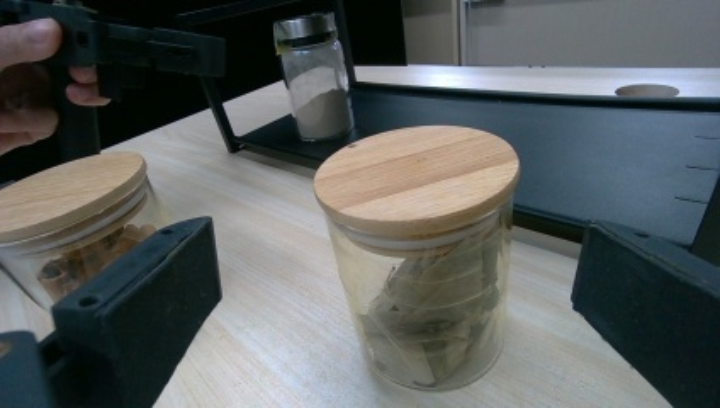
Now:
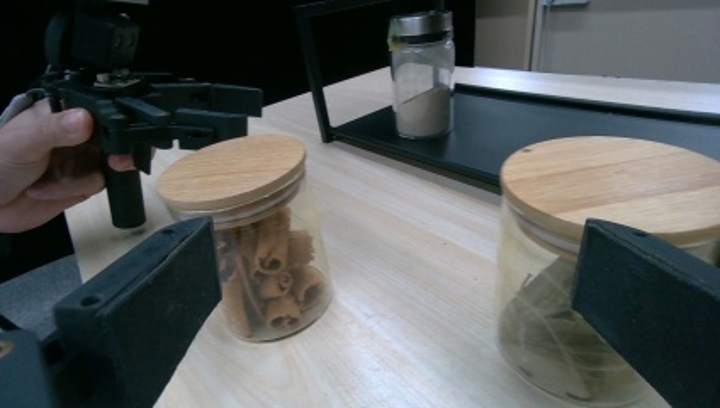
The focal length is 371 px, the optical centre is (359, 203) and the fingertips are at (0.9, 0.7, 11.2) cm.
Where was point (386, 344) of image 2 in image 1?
[251, 355]
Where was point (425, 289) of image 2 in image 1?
[304, 293]
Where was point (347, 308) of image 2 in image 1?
[219, 323]
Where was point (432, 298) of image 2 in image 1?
[305, 302]
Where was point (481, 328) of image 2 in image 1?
[347, 327]
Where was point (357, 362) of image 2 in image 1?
[219, 379]
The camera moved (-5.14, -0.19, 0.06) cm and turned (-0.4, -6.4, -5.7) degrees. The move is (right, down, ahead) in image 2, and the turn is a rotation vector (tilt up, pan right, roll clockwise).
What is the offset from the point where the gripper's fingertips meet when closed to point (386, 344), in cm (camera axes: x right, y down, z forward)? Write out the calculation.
Same point in image 1: (251, 355)
Lens distortion: small
With the camera's turn undone = (251, 355) rotated by (0.4, 6.4, 5.7) degrees = (281, 339)
Parallax in x = 281 - 386 = -105 px
Pixels from centre = 281 - 359 = -78 px
Depth = (focal length * move right - pixels from centre * move ahead) / parallax = (371 * (-5.14) - (-78) * 0.06) / (-105) = (-1906.94 - (-4.68)) / (-105) = -1902.26 / (-105) = 18.1 cm
Right of the camera = (x - centre x) * depth / focal length = (386 - 359) * 18.1 / 371 = 1.3 cm
Down from the camera = (y - centre y) * depth / focal length = (344 - 203) * 18.1 / 371 = 6.9 cm
Offset = (right, down, depth) - fingertips = (1.3, 6.9, 18.1) - (0.9, 0.7, 11.2) = (0.4, 6.2, 6.9) cm
Between the fingers? no
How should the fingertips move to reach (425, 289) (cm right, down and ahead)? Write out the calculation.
Same point in image 1: (304, 293)
Lens distortion: small
With the camera's turn undone = (304, 293) rotated by (0.4, 6.4, 5.7) degrees = (337, 285)
Parallax in x = 337 - 425 = -88 px
Pixels from centre = 337 - 359 = -22 px
Depth = (focal length * move right - pixels from centre * move ahead) / parallax = (371 * (-5.14) - (-22) * 0.06) / (-88) = (-1906.94 - (-1.32)) / (-88) = -1905.62 / (-88) = 21.7 cm
Right of the camera = (x - centre x) * depth / focal length = (425 - 359) * 21.7 / 371 = 3.9 cm
Down from the camera = (y - centre y) * depth / focal length = (289 - 203) * 21.7 / 371 = 5.0 cm
Offset = (right, down, depth) - fingertips = (3.9, 5.0, 21.7) - (0.9, 0.7, 11.2) = (3.0, 4.3, 10.5) cm
Between the fingers? no
